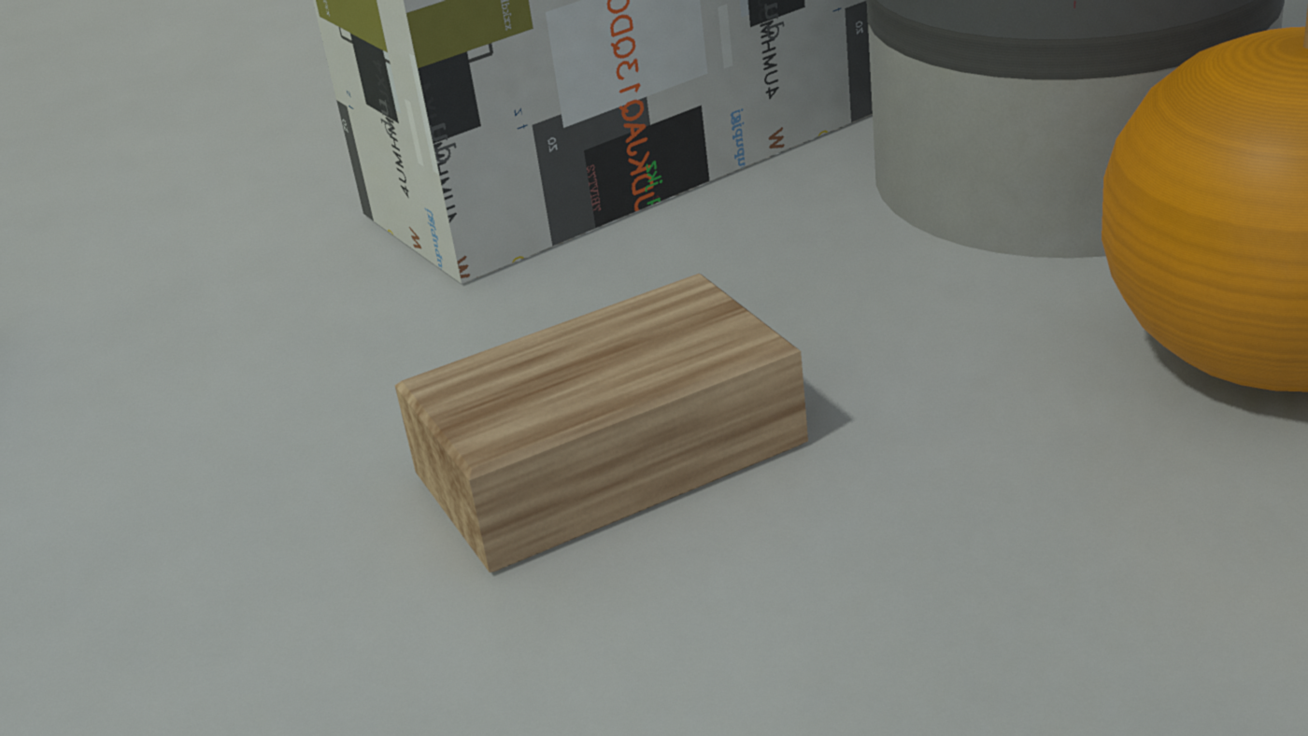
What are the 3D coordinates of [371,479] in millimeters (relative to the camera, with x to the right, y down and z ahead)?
(-52, 21, 298)

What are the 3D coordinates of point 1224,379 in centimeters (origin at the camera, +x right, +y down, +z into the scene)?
(10.1, 0.2, 28.3)

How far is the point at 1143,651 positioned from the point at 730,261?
14.5 cm

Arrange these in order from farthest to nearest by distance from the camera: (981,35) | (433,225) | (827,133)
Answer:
1. (827,133)
2. (433,225)
3. (981,35)

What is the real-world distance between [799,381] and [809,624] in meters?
0.050

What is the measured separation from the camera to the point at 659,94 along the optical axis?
0.369 metres

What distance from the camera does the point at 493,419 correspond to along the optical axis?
0.270 meters

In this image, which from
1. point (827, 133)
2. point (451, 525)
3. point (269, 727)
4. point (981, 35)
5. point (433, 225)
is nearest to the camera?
point (269, 727)

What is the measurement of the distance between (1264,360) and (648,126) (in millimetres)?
156

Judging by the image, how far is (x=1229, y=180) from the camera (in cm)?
25.7

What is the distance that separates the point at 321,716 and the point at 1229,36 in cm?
21.5

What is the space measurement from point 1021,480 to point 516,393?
3.46 inches

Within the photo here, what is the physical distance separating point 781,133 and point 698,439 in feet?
0.454

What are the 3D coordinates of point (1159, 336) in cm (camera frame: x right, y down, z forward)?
(8.9, -0.5, 28.2)

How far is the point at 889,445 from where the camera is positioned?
0.288 meters

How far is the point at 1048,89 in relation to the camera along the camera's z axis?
0.319 m

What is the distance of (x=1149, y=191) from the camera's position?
268 mm

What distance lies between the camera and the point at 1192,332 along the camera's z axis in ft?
0.888

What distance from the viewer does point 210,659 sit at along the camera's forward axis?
25.9 cm

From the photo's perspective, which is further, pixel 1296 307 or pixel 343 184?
pixel 343 184

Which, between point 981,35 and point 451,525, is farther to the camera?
point 981,35

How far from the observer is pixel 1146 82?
31.6cm
